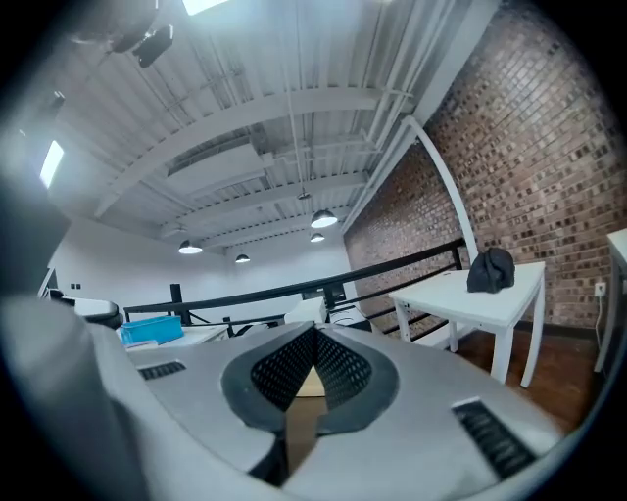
Question: What's farther from the viewpoint: point x=320, y=175 or point x=346, y=260?
Answer: It's point x=346, y=260.

Question: Is point x=357, y=147 in front of point x=227, y=151, as seen from the camera?
Answer: No.

Question: Checking: how far is point x=298, y=275 from my camera right now?
Answer: Roughly 5.32m.

Question: Point x=341, y=192 is how far from the camera?
Answer: I'd estimate 3.97m.

Question: Estimate the distance from the camera to point x=262, y=171.
Answer: It's about 2.21m away.

Question: What is the distance between point x=320, y=175 and point x=346, y=260, measured point to point?
Answer: Best guess: 3.33m.

Question: Work out how far point x=357, y=147 is from point x=262, y=171.
Answer: I'd say 1.68m.

